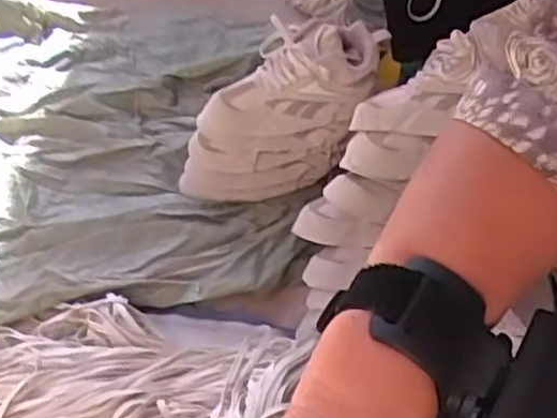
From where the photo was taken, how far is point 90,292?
954 millimetres

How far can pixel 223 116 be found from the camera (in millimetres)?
996

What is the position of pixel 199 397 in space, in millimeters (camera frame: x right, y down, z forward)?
(-85, 205, 792)

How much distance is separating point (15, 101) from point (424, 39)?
0.696 meters

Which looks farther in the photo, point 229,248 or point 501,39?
point 229,248

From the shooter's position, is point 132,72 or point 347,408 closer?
point 347,408

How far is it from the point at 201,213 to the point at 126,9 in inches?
25.24

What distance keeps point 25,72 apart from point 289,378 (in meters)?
0.837

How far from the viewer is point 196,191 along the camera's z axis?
43.75 inches

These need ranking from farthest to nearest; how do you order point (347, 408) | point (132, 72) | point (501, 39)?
point (132, 72), point (501, 39), point (347, 408)

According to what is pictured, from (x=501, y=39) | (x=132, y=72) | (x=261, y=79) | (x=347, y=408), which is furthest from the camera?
(x=132, y=72)

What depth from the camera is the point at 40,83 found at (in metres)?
1.271

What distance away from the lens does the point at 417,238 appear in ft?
0.861

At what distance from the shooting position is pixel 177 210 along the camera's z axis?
3.446ft

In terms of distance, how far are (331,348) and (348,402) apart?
2.0cm

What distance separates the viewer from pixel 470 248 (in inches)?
10.09

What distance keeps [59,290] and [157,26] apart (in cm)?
69.6

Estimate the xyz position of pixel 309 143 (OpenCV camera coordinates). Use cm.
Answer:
(4.4, -9.5, 103.3)

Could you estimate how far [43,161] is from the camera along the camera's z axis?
112.9 centimetres

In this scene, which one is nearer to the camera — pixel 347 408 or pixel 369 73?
pixel 347 408

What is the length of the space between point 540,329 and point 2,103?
1147mm

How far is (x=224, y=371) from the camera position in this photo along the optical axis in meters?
0.824

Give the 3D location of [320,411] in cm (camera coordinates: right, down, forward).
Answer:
(1.4, 6.9, 24.6)
